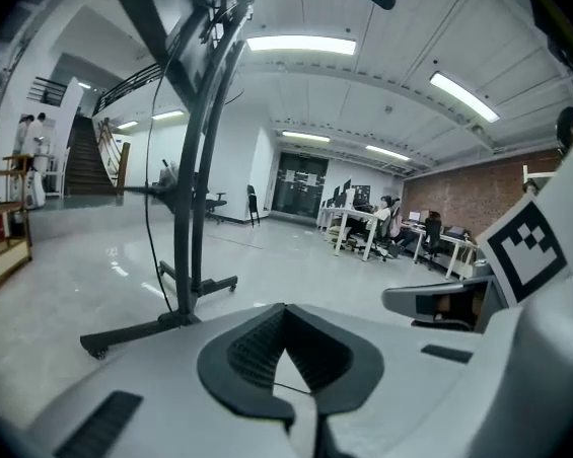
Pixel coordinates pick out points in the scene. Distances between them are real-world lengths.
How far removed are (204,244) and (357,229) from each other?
253.0cm

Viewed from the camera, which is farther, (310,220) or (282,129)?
(310,220)

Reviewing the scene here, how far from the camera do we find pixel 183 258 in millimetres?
474

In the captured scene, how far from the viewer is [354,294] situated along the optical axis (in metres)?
1.224

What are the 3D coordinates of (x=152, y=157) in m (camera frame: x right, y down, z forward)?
(-4.023, -2.184, 3.494)

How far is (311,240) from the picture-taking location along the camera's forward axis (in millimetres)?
3199

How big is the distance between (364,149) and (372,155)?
0.319 meters

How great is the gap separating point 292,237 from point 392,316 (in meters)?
2.352

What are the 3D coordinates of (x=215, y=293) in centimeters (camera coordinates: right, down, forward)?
(-45.9, 41.7, 89.3)

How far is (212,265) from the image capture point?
1243mm

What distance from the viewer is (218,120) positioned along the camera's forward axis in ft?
1.906

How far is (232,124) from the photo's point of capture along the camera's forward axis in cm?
314.0

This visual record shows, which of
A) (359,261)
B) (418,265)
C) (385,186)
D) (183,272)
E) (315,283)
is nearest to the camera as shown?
(183,272)

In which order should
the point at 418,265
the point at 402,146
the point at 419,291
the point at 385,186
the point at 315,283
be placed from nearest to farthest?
the point at 419,291 → the point at 315,283 → the point at 418,265 → the point at 402,146 → the point at 385,186

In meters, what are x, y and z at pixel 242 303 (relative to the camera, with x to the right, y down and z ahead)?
(-0.268, 0.459, 0.865)

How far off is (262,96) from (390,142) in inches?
134.00

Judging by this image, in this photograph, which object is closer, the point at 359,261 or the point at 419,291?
the point at 419,291

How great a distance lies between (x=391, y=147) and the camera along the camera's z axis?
11.376 feet

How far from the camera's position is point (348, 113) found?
9.081 ft

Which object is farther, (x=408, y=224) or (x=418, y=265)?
(x=408, y=224)

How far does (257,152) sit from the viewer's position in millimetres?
3318

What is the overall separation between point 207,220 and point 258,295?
8.881ft

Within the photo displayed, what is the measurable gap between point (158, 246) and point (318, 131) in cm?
427.4
